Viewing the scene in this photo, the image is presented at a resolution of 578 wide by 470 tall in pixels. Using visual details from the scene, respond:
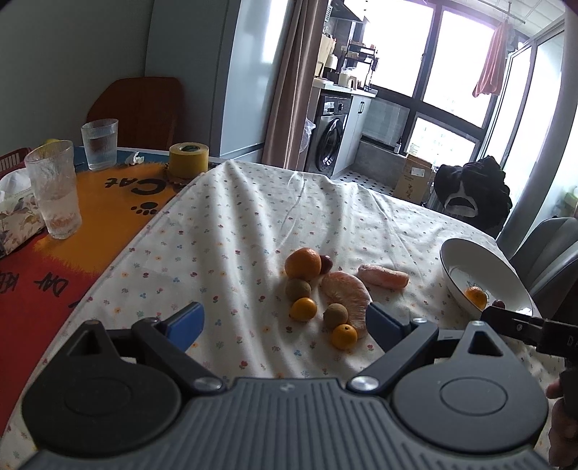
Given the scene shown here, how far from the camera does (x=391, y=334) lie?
106mm

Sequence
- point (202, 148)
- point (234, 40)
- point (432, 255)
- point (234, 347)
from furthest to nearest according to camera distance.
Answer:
1. point (234, 40)
2. point (202, 148)
3. point (432, 255)
4. point (234, 347)

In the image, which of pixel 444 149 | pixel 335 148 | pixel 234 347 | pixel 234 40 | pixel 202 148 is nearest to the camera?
pixel 234 347

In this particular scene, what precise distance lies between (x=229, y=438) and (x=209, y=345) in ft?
0.675

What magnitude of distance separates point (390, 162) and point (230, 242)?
271.6 centimetres

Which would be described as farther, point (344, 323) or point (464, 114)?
point (464, 114)

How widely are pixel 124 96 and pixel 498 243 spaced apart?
198.1 centimetres

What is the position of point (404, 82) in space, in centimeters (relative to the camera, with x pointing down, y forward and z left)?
(-168.7, 230.7, -125.7)

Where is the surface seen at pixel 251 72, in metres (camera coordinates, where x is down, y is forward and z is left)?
(-0.672, 0.918, 0.137)

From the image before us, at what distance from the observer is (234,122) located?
991 millimetres

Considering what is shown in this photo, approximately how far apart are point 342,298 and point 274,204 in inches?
8.73

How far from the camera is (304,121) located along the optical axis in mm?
1305

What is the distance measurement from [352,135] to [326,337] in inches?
97.32

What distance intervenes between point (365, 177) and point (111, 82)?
255.4 centimetres

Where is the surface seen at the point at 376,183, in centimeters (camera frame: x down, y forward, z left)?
(-61.2, 271.9, -96.4)

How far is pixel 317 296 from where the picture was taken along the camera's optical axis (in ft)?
1.004

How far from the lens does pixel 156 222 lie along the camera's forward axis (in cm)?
34.7

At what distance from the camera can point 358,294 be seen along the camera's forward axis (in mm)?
294

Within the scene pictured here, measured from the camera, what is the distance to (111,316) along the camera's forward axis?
0.223 m

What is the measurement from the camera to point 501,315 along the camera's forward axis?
0.164 metres

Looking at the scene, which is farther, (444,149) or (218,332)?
(444,149)

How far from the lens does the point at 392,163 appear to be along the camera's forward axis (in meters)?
2.630

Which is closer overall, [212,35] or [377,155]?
[212,35]
